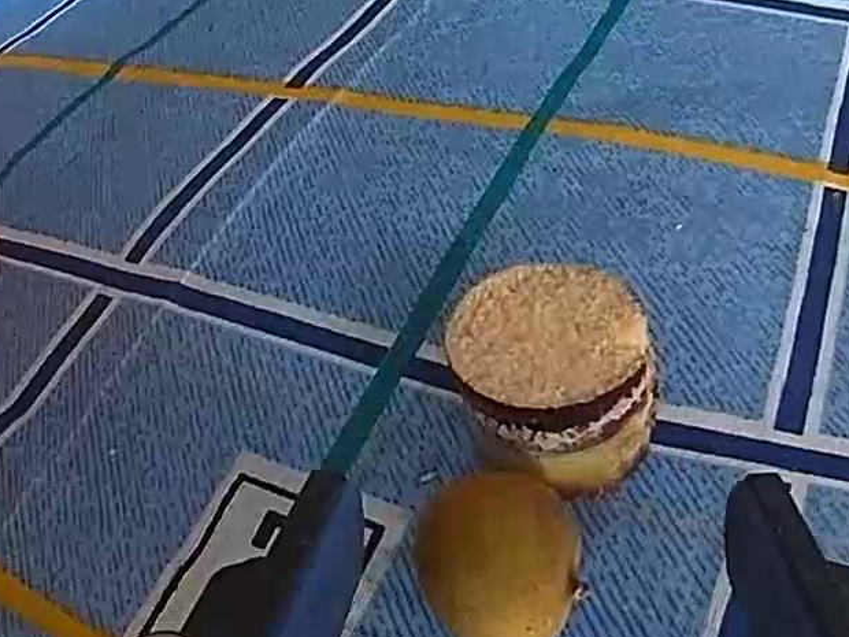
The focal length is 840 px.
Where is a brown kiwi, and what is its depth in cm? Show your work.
Location: (503, 565)
Endpoints: (410, 560), (582, 560)
Span in pixels = 582 − 410 = 172 px
Physical span ≈ 2.6 cm
Distance = focal length × physical span / span in pixels = 840 × 2.6 / 172 = 12.7 cm
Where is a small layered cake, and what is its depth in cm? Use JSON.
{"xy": [553, 380], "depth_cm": 12.7}
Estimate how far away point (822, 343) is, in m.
0.163
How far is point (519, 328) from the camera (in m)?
0.136
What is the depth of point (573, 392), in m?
0.125
